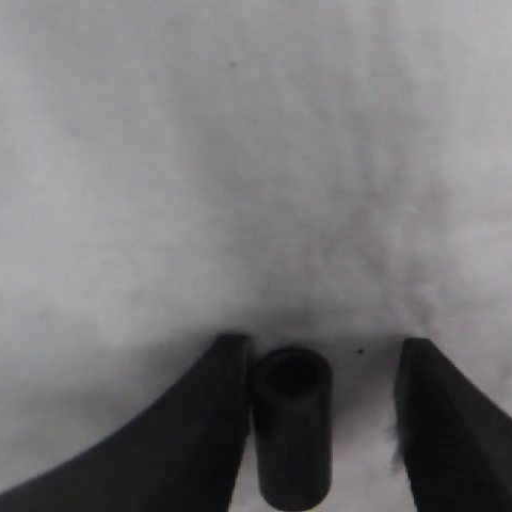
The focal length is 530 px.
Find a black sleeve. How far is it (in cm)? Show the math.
Location: (293, 426)
Edges: (253, 429), (332, 429)
Apparent span = 332 − 253 = 79 px
Real span ≈ 1.7 cm
Depth = focal length × real span ÷ apparent span = 530 × 1.7 ÷ 79 = 11.4 cm
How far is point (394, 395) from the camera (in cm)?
13.0
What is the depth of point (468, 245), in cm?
11.8
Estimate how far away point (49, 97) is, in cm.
9.0
